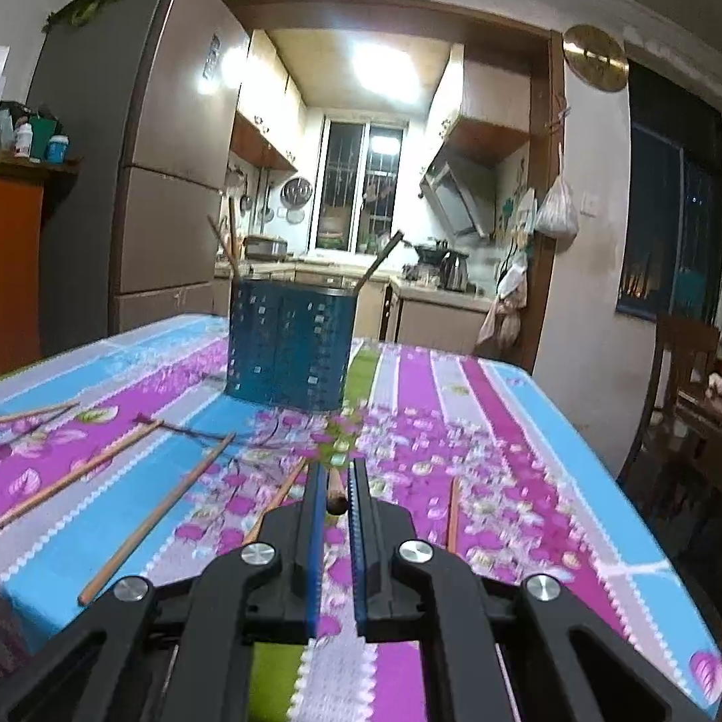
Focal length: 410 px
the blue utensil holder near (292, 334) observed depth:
44.7 centimeters.
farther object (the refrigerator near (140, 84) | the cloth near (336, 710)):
The refrigerator.
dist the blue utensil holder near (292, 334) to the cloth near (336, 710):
36.8 centimeters.
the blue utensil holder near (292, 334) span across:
14.3 centimeters.
